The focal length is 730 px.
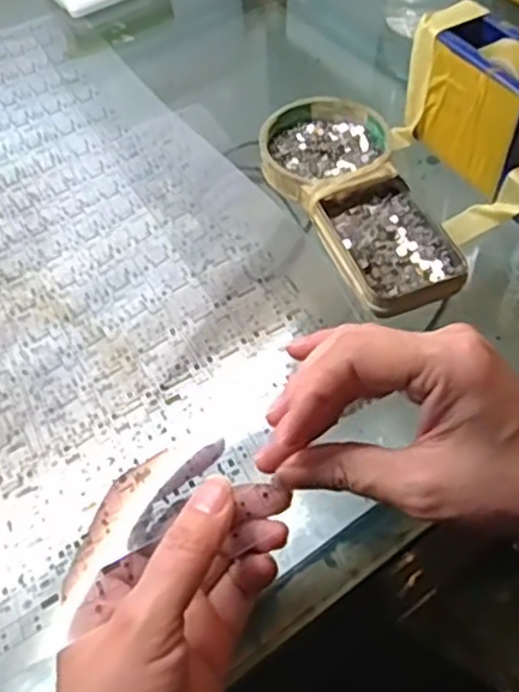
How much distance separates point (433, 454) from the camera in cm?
26.9

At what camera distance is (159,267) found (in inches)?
15.54

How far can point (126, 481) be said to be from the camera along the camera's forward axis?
1.013 feet

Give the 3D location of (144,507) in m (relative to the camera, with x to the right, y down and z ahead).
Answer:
(-0.046, 0.064, 0.302)

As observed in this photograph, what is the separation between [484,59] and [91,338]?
268 millimetres

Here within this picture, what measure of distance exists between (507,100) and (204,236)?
186mm

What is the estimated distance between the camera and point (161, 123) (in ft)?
1.659

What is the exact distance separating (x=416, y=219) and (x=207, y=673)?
274mm

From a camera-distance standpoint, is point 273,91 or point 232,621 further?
point 273,91

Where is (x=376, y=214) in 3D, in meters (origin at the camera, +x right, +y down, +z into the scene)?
(0.072, -0.081, 0.443)

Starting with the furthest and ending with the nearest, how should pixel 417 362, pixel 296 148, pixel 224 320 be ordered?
pixel 296 148, pixel 224 320, pixel 417 362

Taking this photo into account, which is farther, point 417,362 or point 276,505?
point 276,505

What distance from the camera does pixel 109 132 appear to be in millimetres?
502

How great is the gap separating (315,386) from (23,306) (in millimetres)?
212

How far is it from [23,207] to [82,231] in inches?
2.15

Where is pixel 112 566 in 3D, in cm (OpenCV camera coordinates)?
(-5.7, 8.4, 29.0)

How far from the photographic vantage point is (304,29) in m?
0.918

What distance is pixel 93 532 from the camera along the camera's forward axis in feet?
0.979

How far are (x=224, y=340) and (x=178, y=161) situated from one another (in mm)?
189

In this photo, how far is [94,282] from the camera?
1.335 ft

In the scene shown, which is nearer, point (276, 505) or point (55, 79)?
point (276, 505)

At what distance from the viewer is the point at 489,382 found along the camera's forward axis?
26.0cm

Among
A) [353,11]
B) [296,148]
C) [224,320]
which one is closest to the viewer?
[224,320]
